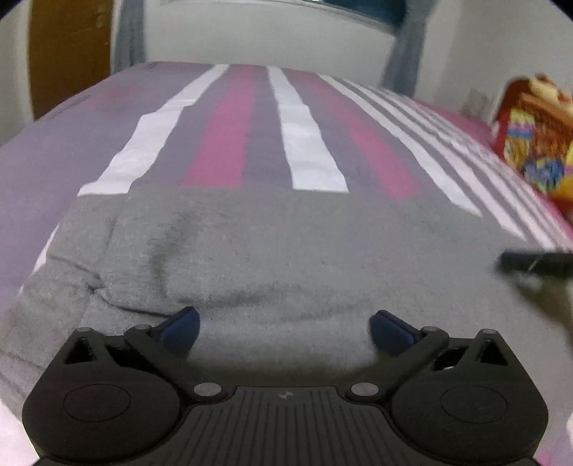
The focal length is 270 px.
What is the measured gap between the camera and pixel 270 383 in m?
0.106

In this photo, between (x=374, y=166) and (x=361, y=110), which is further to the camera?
(x=361, y=110)

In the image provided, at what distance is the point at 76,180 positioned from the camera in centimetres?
19.8

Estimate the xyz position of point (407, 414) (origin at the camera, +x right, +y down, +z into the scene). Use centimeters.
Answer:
(2.7, 3.8, 4.8)

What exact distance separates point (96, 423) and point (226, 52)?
183.4 cm

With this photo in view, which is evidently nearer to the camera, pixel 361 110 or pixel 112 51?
pixel 361 110

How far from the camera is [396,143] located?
1.235 ft

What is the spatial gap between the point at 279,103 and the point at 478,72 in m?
1.759

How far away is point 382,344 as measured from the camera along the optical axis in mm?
117

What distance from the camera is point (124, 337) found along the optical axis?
3.10 inches

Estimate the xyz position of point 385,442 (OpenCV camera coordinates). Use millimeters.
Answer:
(20, 40, 42)

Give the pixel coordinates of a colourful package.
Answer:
(534, 136)

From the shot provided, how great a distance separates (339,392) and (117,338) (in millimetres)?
78

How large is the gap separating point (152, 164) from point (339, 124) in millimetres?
290

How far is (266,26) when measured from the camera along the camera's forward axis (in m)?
1.236

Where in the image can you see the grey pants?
[279,247]

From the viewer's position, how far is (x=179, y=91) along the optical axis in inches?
17.18

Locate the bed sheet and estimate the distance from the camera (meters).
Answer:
(312, 143), 0.306 meters

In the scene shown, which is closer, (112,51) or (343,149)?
(343,149)

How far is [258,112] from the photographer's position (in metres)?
0.370
